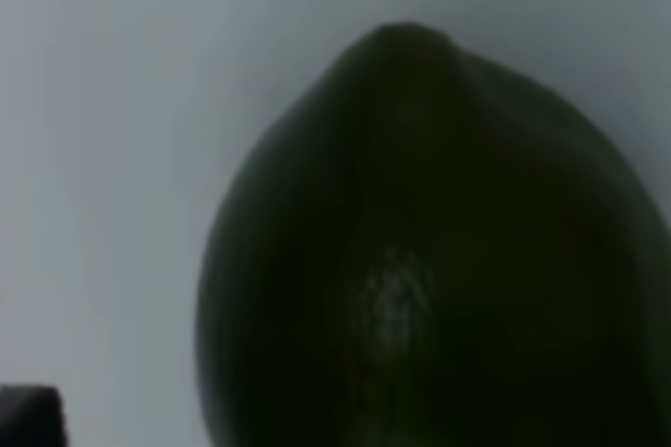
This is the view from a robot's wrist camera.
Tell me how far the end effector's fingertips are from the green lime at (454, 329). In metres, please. 0.011 metres
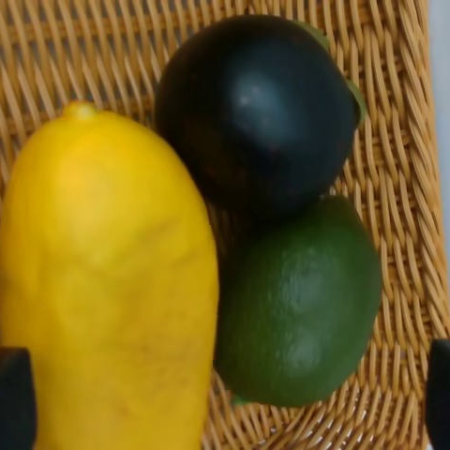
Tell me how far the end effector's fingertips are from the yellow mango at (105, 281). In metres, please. 0.034 metres
